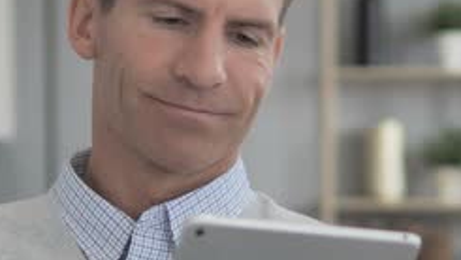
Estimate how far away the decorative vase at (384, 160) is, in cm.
492.2
